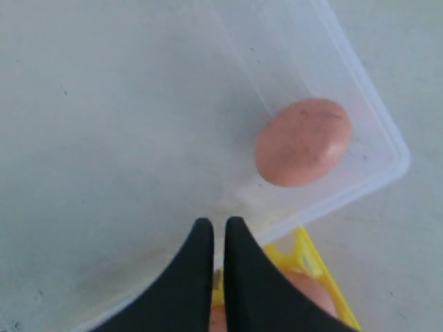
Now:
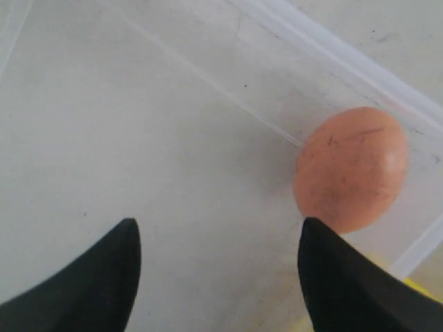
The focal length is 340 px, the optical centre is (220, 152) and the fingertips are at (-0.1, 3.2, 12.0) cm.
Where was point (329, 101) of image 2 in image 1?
[306, 88]
